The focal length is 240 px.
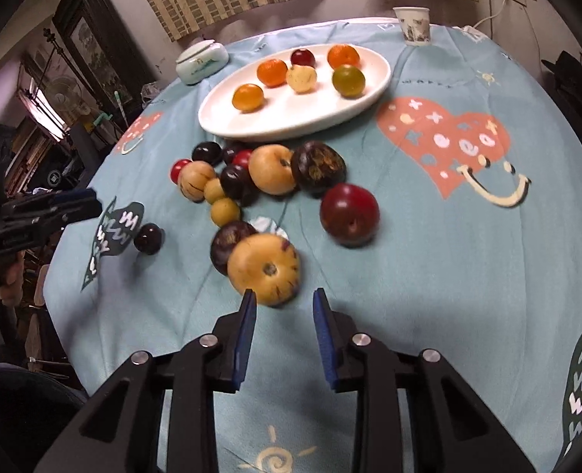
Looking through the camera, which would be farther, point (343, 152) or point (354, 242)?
point (343, 152)

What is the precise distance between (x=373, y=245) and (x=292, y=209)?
0.071 meters

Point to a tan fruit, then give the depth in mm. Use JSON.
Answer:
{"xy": [264, 269], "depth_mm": 138}

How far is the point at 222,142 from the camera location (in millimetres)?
267

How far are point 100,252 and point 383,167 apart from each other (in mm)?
340

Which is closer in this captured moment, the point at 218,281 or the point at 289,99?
the point at 218,281

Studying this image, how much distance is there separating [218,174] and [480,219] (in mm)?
251

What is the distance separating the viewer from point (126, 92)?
3.651 feet

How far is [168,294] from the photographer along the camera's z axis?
0.184 meters

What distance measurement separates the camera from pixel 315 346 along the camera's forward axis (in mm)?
135

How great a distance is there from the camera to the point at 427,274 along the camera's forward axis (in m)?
0.134

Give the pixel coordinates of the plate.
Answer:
(289, 117)

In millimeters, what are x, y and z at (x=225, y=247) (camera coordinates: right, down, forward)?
(-47, 8, 164)

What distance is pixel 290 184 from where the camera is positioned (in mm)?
181

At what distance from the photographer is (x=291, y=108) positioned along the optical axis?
0.825 ft

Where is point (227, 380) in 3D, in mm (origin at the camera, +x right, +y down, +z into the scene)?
(-20, 46, 63)

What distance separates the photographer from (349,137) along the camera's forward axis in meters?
0.206

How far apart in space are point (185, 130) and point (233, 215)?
0.238m

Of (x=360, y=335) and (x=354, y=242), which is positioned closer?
(x=360, y=335)
